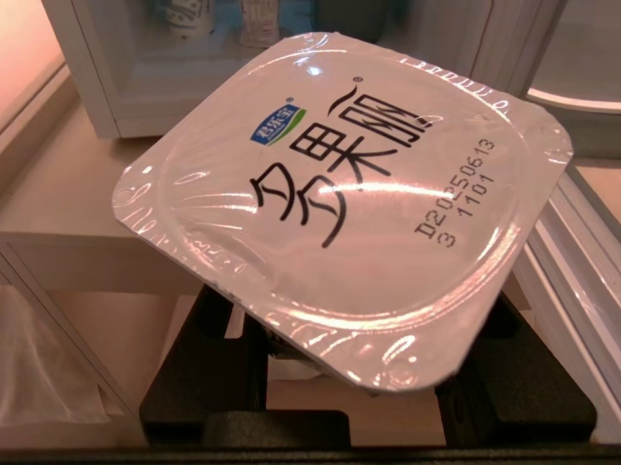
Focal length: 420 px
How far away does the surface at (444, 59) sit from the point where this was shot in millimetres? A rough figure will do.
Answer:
419 mm
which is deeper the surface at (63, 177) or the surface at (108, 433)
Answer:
the surface at (108, 433)
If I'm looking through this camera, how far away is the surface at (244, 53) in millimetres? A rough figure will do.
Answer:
450 mm
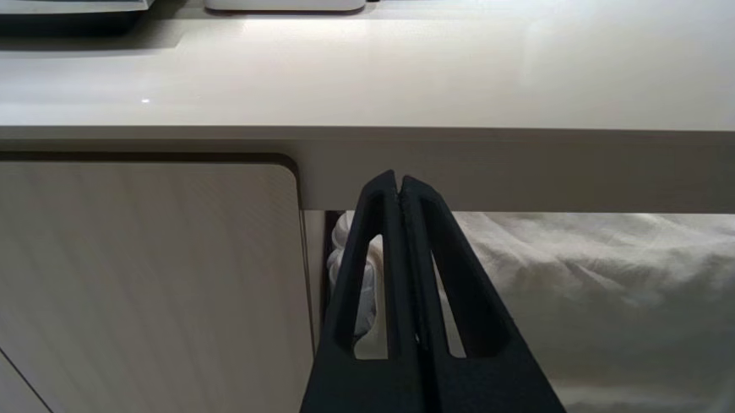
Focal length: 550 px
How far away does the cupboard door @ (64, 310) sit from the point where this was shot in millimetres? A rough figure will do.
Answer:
629 mm
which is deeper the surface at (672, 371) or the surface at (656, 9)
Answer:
the surface at (672, 371)
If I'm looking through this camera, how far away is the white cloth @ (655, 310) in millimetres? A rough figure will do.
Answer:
795 mm
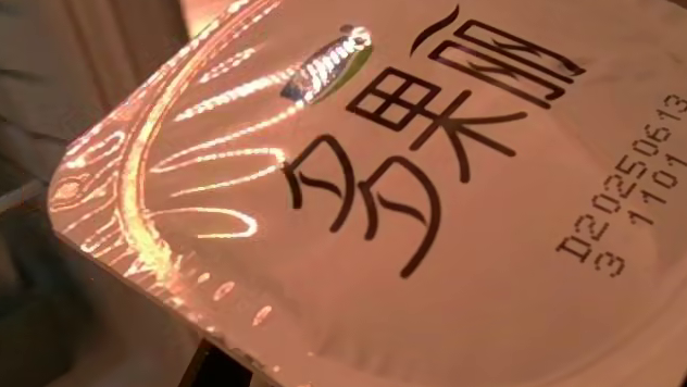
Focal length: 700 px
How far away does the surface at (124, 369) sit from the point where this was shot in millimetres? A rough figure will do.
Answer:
527 mm
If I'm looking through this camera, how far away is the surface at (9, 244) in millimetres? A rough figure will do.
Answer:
494 mm
